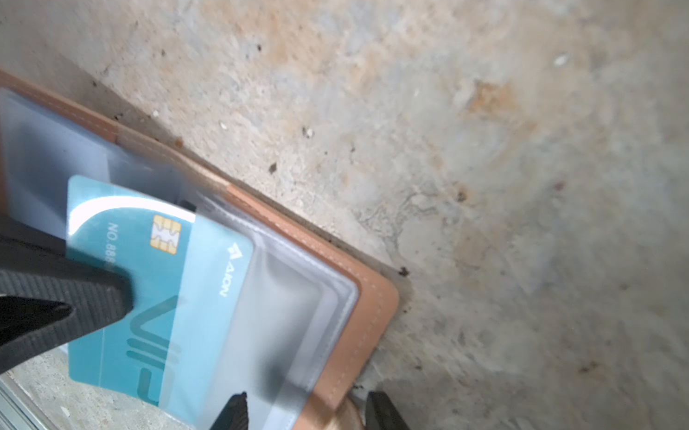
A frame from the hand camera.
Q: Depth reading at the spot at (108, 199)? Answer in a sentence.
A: That's 8.8 centimetres.
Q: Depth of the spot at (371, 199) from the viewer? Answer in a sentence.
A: I'd estimate 8.3 centimetres.
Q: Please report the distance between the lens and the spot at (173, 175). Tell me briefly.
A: Approximately 9.7 centimetres.
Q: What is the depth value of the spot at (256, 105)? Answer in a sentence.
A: It's roughly 8.7 centimetres from the lens.
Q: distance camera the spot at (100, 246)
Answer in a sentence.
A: It's roughly 9.3 centimetres from the lens.
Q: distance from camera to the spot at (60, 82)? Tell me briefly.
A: 10.9 centimetres from the camera.
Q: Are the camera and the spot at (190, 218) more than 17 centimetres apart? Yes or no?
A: No.
